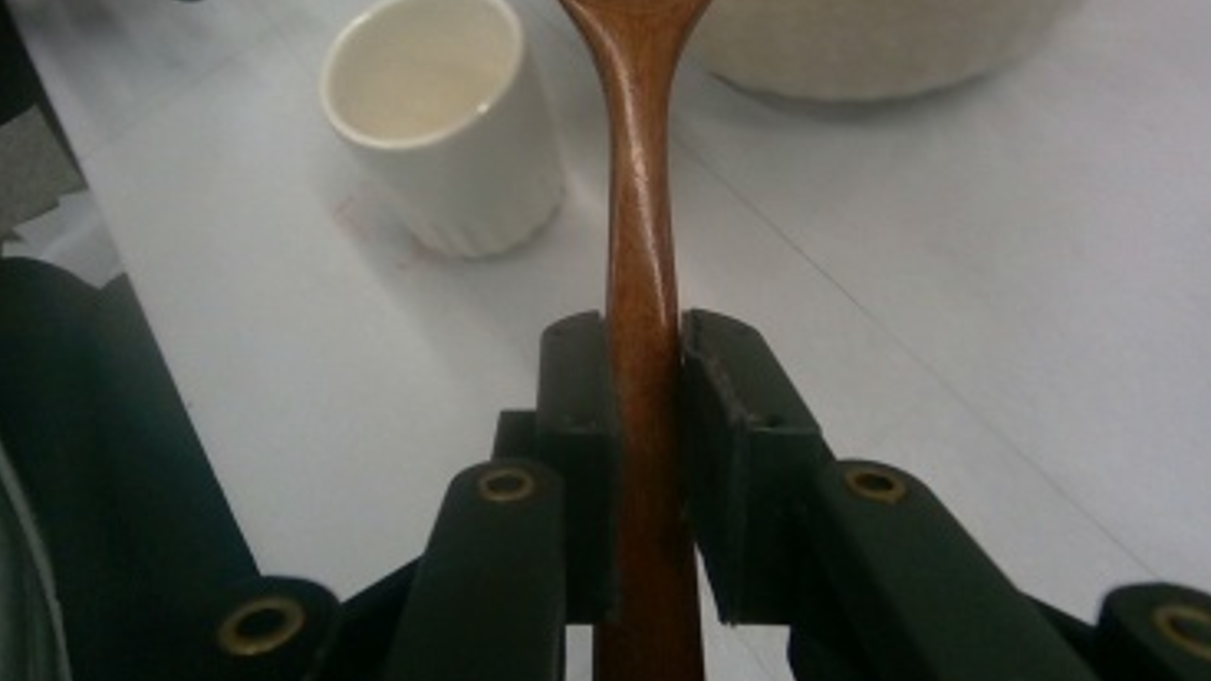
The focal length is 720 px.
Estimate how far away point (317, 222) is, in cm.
27.9
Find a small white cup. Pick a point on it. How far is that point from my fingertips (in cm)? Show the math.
Where the fingertips would meet: pixel (637, 373), depth ≈ 11.2 cm
Small white cup: pixel (429, 77), depth ≈ 24.4 cm
Forward = object depth − fingertip depth = 24.4 − 11.2 = 13.2 cm
Right of the fingertips ≈ -6.1 cm
Down from the fingertips ≈ -9.3 cm
Straight-line distance = √(forward² + right² + down²) = √(13.2² + (-6.1)² + (-9.3)²) = 17.3 cm
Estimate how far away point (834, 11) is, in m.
0.20
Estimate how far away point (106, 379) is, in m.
0.36
